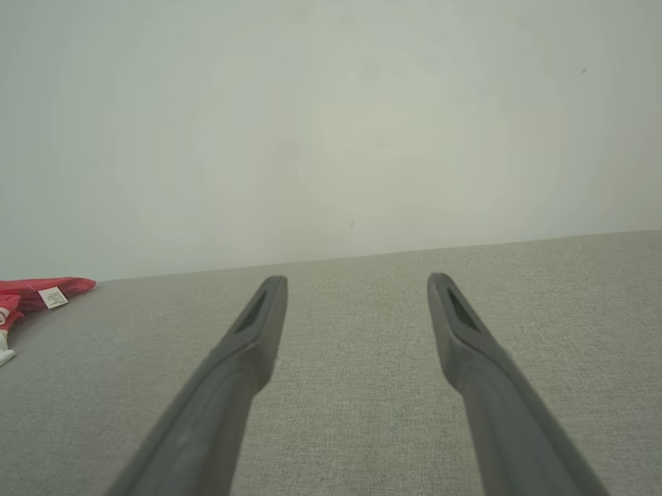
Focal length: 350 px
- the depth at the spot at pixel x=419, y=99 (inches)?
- About 21.5 in.
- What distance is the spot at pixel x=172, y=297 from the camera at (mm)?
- About 475 mm.
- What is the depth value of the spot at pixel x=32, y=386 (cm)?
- About 35.1 cm.
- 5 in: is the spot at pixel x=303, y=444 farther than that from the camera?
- Yes.
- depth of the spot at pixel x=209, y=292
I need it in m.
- About 0.464 m.
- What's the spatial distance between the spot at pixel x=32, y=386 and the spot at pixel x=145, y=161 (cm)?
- About 45.4 cm.
